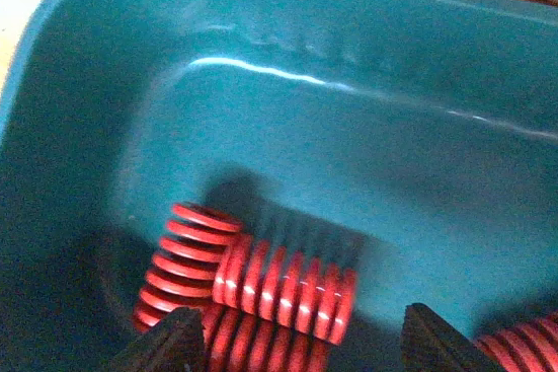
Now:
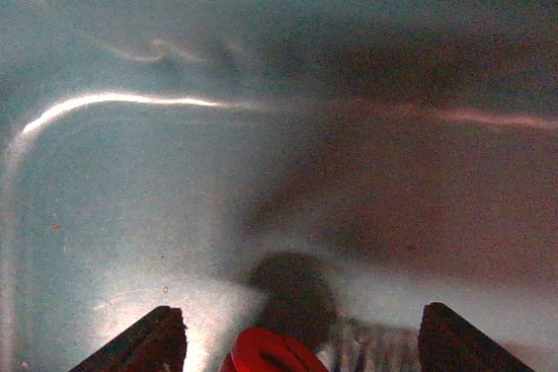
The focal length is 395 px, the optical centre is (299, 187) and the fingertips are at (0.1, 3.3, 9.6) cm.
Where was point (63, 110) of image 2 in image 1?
[199, 64]
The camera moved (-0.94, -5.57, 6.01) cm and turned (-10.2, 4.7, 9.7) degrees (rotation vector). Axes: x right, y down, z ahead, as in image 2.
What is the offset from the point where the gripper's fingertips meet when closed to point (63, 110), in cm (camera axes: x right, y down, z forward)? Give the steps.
Same point in image 1: (199, 64)
Lens distortion: small
With the camera's turn undone = (199, 64) rotated by (10.2, -4.7, -9.7) degrees = (127, 1)
Disparity in y = 1 - 110 = -109 px
Pixels from centre = 1 - 187 = -186 px
Depth = (focal length × move down - pixels from centre × move ahead) / disparity = (395 × (-5.57) - (-186) × 6.01) / (-109) = (-2200.15 - (-1117.86)) / (-109) = -1082.29 / (-109) = 9.9 cm
Right of the camera = (x - centre x) × depth / focal length = (63 - 299) × 9.9 / 395 = -5.9 cm
Down from the camera = (y - centre y) × depth / focal length = (110 - 187) × 9.9 / 395 = -1.9 cm
From the fingertips = (right, down, depth) - fingertips = (-5.9, -1.9, 9.9) - (0.1, 3.3, 9.6) = (-6.0, -5.2, 0.3) cm
Between the fingers? no
